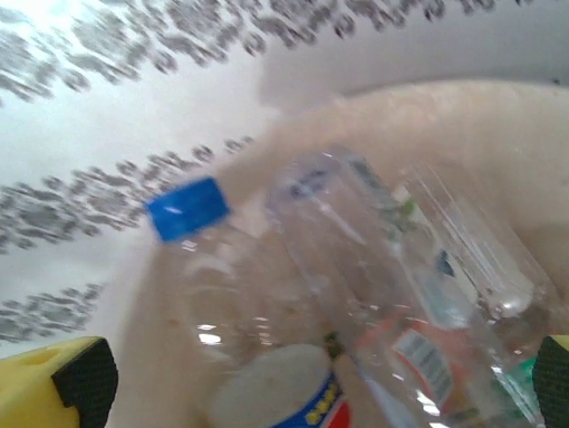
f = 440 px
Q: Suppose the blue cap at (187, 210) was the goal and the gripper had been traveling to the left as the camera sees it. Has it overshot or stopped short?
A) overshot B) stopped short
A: B
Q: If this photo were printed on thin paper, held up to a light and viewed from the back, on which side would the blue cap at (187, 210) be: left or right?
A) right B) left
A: A
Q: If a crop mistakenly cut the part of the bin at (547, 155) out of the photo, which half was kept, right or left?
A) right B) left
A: B
